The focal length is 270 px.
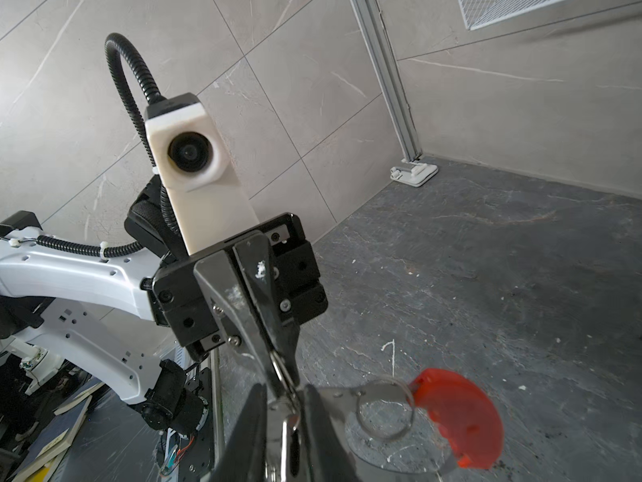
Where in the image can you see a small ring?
[385,411]

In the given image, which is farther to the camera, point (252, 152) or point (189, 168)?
point (252, 152)

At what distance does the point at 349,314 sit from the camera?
20.46 inches

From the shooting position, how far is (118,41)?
0.139 meters

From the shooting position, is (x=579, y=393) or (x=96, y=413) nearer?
(x=579, y=393)

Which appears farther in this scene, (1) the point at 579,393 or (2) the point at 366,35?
(2) the point at 366,35

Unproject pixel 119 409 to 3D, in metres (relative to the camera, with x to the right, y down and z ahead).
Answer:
(-0.527, 0.412, 0.635)

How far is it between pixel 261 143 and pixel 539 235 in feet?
1.862

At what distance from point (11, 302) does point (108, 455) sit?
48.3cm

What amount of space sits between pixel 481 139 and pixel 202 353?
0.665m

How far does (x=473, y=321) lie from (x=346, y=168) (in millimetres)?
497

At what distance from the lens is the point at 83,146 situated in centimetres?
51.9

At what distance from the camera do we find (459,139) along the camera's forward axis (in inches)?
26.41

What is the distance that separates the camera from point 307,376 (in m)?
0.467

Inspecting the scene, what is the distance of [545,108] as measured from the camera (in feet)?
1.590

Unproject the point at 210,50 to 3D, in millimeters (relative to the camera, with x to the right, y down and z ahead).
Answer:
(-240, -386, 556)

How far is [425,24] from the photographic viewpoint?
0.569 meters

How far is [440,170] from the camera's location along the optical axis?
0.694m
